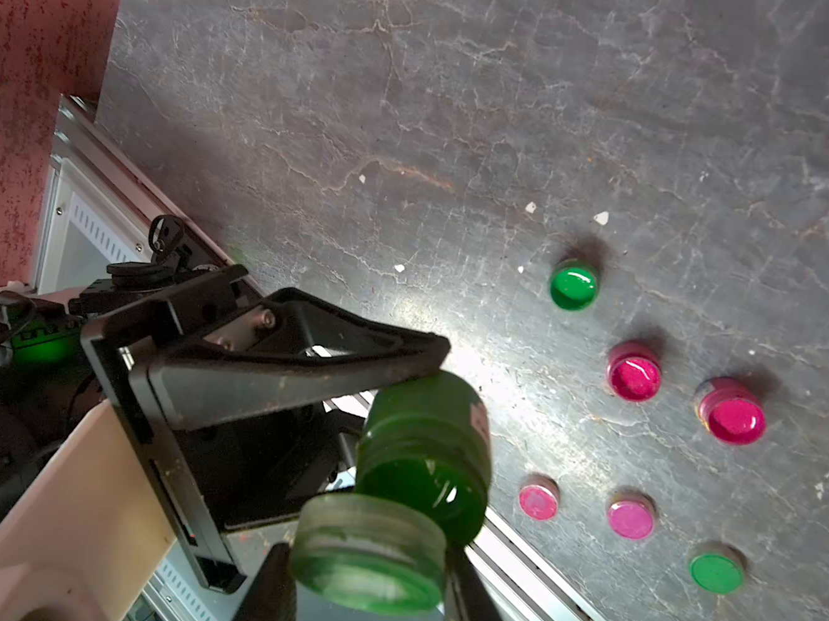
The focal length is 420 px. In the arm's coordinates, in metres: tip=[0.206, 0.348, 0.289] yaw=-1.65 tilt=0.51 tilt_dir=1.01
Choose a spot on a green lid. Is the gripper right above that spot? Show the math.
Green lid: at (362, 545)
Where the gripper would land: (373, 572)
Gap right in the picture ≈ 0.003 m
Gap up in the picture ≈ 0.015 m
Picture right, in the arm's axes = (cos(yaw), sin(yaw)) = (cos(-1.65), sin(-1.65)) = (-0.079, -0.997)
Picture up, in the arm's axes = (-sin(yaw), cos(yaw)) = (0.997, -0.079)
Move = gap right × picture right + gap up × picture up = 0.003 × (-0.079, -0.997) + 0.015 × (0.997, -0.079) = (0.015, -0.004) m
Goal = tip + move = (0.206, 0.348) + (0.015, -0.004) = (0.221, 0.344) m
Length of the move = √(0.015² + (-0.004)²) = 0.016 m
Lined up (within 0.02 m)? 0.016 < 0.02, so yes
